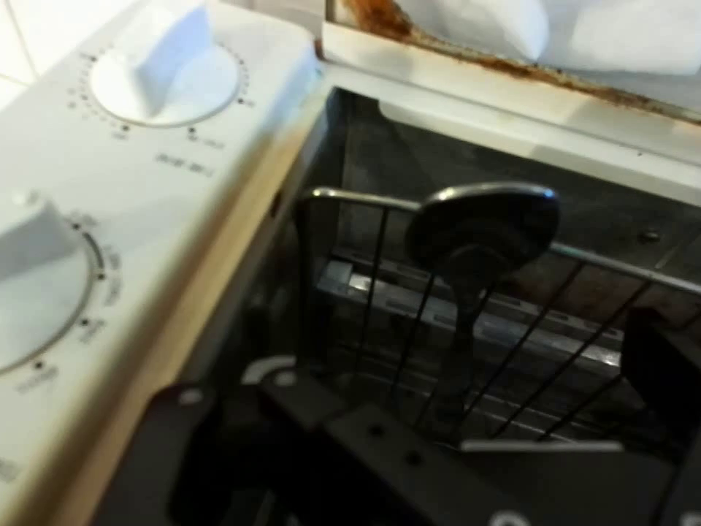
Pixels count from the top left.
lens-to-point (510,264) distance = 138 mm
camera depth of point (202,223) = 132 mm
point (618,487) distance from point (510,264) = 65 mm
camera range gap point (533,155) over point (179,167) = 30 mm
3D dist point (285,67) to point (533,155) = 82 mm
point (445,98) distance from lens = 170 mm
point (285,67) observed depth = 164 mm
